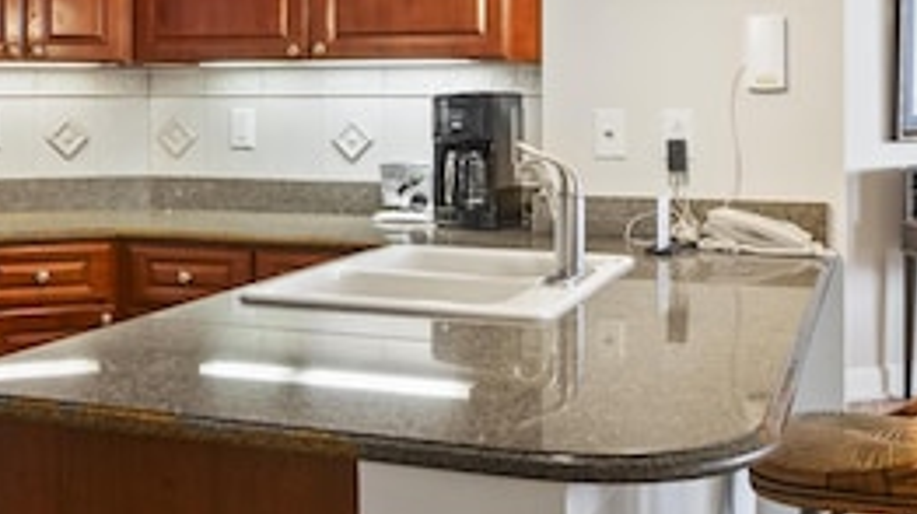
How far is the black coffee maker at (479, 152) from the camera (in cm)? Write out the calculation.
Endpoints: (481, 91), (481, 230)
Physical size ~ 36.7 cm
Apparent size = 230 - 91 = 139 px
Focal length ~ 1300 px
Distance from the camera = focal length * physical size / apparent size = 1300 * 36.7 / 139 = 343.2 cm
